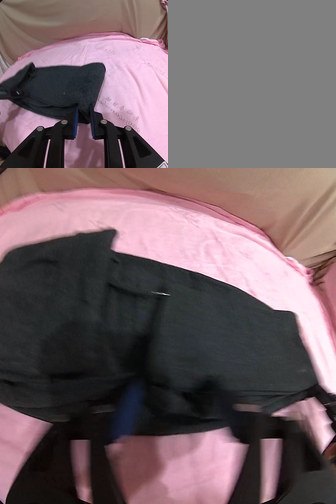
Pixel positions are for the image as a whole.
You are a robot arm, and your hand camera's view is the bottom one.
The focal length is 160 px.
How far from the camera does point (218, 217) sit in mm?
377

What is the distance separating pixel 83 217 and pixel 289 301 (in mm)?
518

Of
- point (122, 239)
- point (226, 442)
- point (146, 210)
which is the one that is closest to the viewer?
point (226, 442)

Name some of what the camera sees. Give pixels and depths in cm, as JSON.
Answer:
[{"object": "pink sheet", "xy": [202, 245], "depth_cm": 27.8}]

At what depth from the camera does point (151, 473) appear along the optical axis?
101 millimetres

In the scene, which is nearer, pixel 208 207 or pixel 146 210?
pixel 146 210

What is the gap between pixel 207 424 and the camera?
5.05 inches

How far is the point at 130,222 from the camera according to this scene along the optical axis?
25.6 cm

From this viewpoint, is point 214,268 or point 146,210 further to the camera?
point 146,210

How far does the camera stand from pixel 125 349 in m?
0.137

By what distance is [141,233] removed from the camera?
24.3 centimetres

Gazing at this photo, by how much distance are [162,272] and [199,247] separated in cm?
13.1

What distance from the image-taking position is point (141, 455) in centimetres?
10.9

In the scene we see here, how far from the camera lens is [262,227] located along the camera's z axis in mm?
399

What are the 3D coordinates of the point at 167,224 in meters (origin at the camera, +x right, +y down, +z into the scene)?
(-0.003, -0.246, 0.288)

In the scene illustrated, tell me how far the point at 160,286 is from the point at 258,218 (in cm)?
48.3

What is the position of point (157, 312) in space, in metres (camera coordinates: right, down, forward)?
(-0.011, -0.024, 0.163)

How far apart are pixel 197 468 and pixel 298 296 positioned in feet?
1.641
